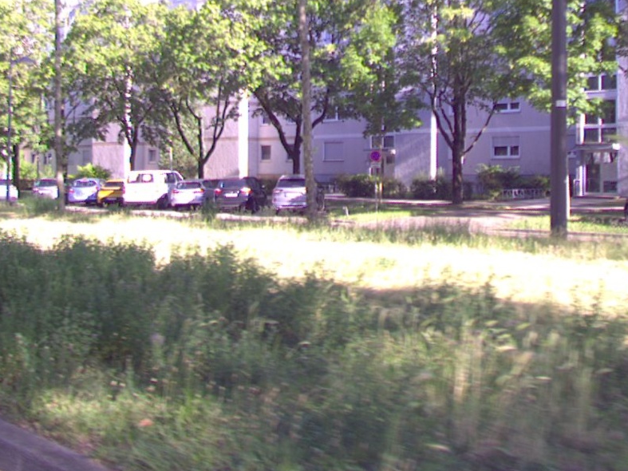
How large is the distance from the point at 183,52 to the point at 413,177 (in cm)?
1793

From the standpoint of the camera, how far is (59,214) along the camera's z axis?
2657cm

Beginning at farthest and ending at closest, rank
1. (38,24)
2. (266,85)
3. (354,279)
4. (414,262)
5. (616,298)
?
(38,24), (266,85), (414,262), (354,279), (616,298)

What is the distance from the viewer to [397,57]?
133 feet

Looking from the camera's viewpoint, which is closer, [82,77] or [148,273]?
[148,273]

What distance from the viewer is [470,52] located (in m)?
30.8

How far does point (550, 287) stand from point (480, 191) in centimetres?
4042

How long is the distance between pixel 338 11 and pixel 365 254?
27.1m

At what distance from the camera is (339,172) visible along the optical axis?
186 ft

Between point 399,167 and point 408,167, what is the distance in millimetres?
741

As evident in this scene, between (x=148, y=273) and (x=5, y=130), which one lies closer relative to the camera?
(x=148, y=273)

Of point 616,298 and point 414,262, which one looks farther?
point 414,262

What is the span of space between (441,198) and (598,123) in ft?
30.9

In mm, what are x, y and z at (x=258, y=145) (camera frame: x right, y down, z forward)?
(-4208, -6835, 62388)

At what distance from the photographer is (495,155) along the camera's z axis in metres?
48.2

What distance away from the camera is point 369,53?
31268 mm

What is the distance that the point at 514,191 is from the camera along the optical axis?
45537mm

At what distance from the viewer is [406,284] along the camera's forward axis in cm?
954

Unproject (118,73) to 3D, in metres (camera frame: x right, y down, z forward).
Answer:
(-11.73, -9.56, 48.44)

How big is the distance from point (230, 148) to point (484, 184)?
88.8 ft

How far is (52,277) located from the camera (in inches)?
322

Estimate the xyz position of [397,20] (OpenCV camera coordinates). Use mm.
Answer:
(3809, -9375, 34941)

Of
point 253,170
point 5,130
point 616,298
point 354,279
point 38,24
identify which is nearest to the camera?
point 616,298
